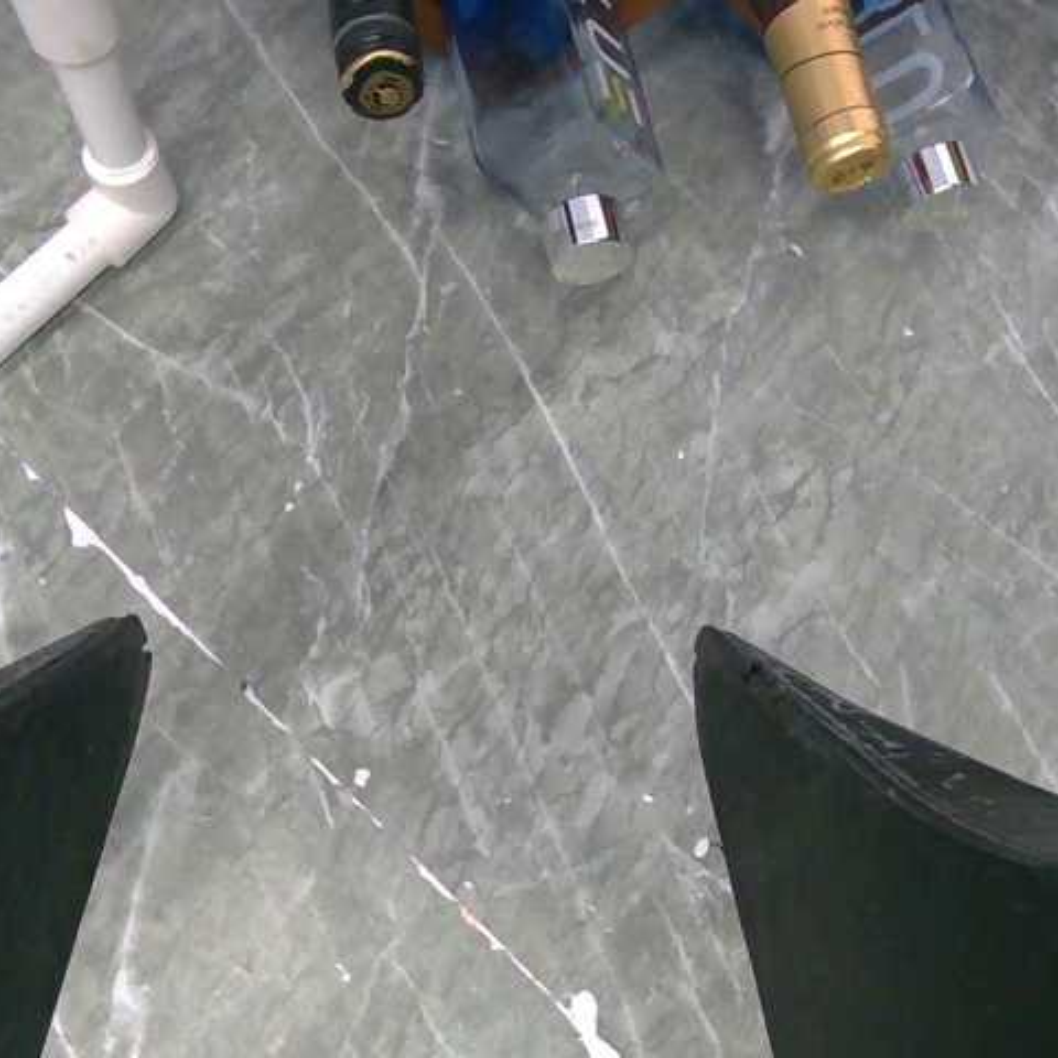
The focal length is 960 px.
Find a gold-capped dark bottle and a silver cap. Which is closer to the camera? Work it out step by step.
Gold-capped dark bottle: at (371, 56), depth ≈ 30.6 cm
Silver cap: at (591, 254), depth ≈ 38.2 cm
Comparison: 30.6 < 38.2
Closer: gold-capped dark bottle
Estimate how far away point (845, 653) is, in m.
0.416
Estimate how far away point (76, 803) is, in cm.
12.4
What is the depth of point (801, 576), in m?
0.425
